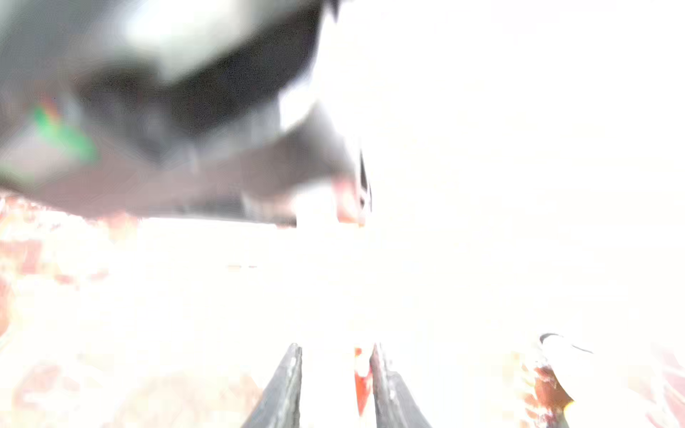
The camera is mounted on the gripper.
Q: The surface at 536,212 further away than the surface at 239,283?
[A] No
[B] Yes
A: B
Q: How far off is the surface at 310,393 from whoever took this picture?
[A] 151 millimetres
[B] 72 millimetres
A: B
Q: How far away does the surface at 49,251 sit from the point where this was shot?
[A] 223 millimetres
[B] 145 millimetres
A: A
Q: need distance the surface at 536,212 to the surface at 381,350
[A] 283 millimetres
[B] 78 millimetres
[C] 148 millimetres
[D] 541 millimetres
A: D
Q: Is the surface at 565,128 located more distant from the camera compared to the surface at 381,350?
[A] Yes
[B] No
A: A
Q: What's the z-distance of the surface at 582,143 from the camera?
[A] 196 millimetres
[B] 830 millimetres
[C] 403 millimetres
A: C
